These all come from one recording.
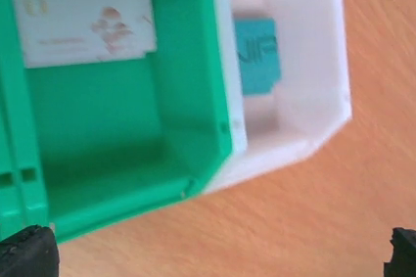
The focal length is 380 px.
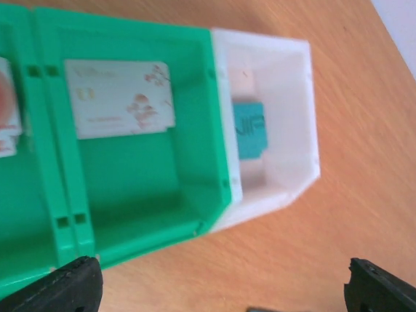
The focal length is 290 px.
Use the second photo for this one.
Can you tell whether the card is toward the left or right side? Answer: Left.
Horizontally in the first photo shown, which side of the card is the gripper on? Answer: Right.
